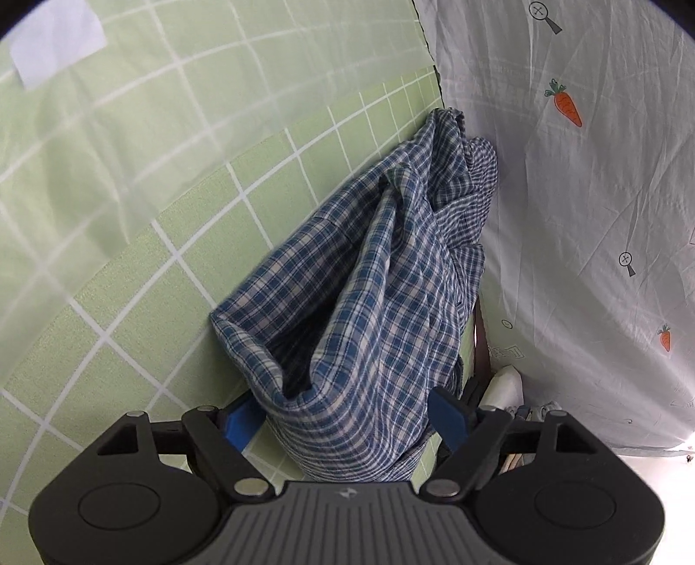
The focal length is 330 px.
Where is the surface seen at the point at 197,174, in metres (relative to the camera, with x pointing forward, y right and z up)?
(0.124, -0.067, 0.063)

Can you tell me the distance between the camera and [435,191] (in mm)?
297

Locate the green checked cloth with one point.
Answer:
(130,304)

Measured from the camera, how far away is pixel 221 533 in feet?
0.14

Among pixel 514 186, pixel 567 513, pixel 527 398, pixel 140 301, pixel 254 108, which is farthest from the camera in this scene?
pixel 527 398

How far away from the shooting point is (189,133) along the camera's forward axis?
114 millimetres

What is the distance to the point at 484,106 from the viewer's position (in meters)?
0.36

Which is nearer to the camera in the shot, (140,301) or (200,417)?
(200,417)

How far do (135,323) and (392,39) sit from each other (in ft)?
1.09

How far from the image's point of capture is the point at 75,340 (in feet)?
0.30

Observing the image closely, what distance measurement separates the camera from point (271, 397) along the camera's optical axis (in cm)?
11.4

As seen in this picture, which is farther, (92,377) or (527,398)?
(527,398)

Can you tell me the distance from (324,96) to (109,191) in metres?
0.15

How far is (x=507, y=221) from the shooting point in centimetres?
48.4

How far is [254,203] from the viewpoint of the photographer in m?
0.16

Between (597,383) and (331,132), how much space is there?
75.0cm

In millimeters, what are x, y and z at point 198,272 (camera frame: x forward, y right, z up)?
(137, -68, 19)

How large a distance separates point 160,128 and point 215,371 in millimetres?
120
